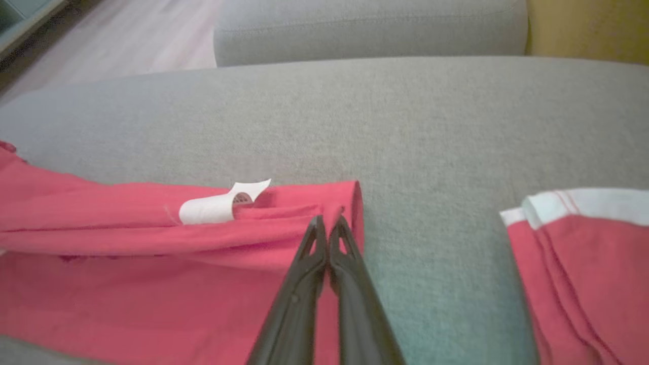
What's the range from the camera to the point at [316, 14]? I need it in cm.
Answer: 39.9 centimetres
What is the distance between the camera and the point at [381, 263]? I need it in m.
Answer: 0.156 metres
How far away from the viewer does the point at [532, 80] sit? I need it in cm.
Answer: 22.5 centimetres
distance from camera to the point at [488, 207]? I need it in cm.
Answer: 16.3 centimetres
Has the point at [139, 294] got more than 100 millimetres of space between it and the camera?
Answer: yes
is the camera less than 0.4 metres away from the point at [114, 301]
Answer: yes
